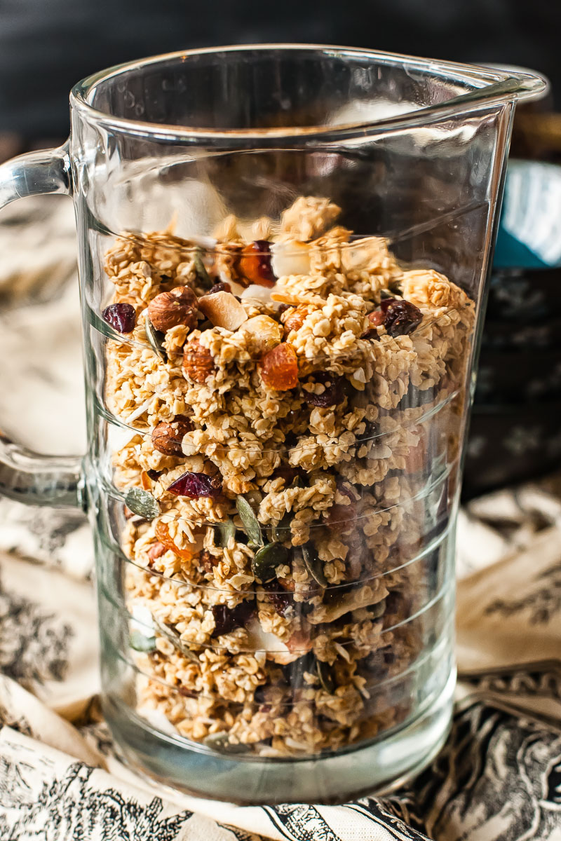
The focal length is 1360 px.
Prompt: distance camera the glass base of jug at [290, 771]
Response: 367 mm

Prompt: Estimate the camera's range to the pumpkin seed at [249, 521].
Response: 324 mm

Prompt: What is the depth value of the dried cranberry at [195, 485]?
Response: 325 mm

